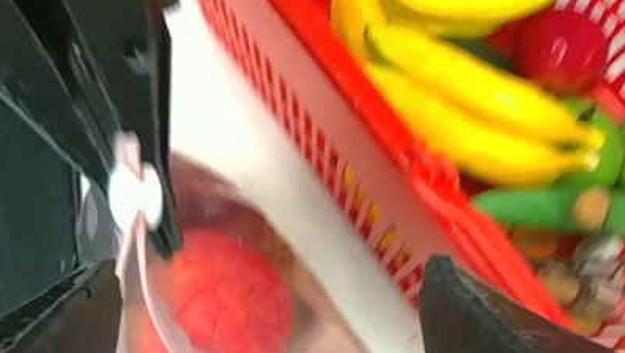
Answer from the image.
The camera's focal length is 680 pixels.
Q1. Is the spot at pixel column 370, row 251 less than 1100 mm away from where the picture was taken?
(a) Yes
(b) No
A1. a

Q2. From the camera's point of view, which is nearer: the spot at pixel column 539, row 175 or the spot at pixel column 479, row 287?
(a) the spot at pixel column 539, row 175
(b) the spot at pixel column 479, row 287
A2. b

Q3. How far apart, point to point, are the spot at pixel column 479, row 287 and the spot at pixel column 128, row 51?
(a) 108 mm
(b) 56 mm
A3. a

Q4. camera to the cucumber at pixel column 569, row 210 distance pls
(a) 739 mm
(b) 444 mm
A4. b

Q5. What's the depth to the spot at pixel column 128, row 51?
(a) 177 mm
(b) 248 mm
A5. a

Q6. Need to know if the spot at pixel column 96, row 164 is further from the camera than the spot at pixel column 362, row 226.
(a) Yes
(b) No
A6. b

